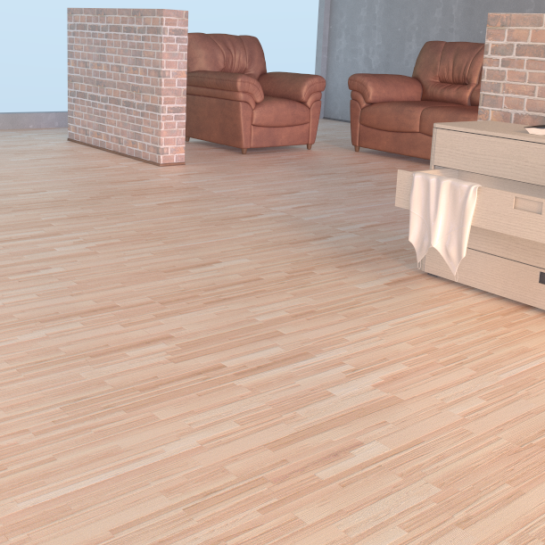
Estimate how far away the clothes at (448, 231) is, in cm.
282.8
